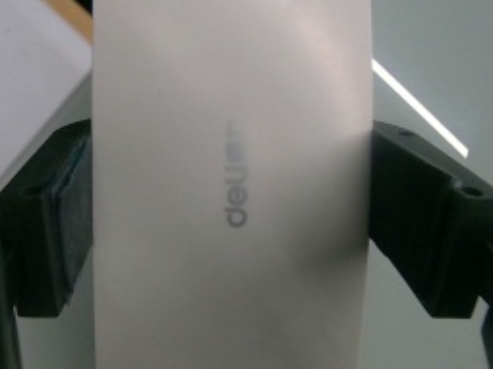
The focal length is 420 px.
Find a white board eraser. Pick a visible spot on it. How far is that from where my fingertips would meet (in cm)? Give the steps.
Where the fingertips would meet: at (229, 161), depth: about 11.2 cm
White board eraser: at (232, 74), depth: about 8.9 cm
Ahead = object depth - fingertip depth = 8.9 - 11.2 = -2.3 cm
Right of the fingertips: about -0.1 cm
Down from the fingertips: about -2.0 cm
Distance = sqrt(ahead^2 + right^2 + down^2) = sqrt((-2.3)^2 + (-0.1)^2 + (-2.0)^2) = 3.0 cm
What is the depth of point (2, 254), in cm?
6.3
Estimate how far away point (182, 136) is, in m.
0.089
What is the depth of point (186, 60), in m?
0.088
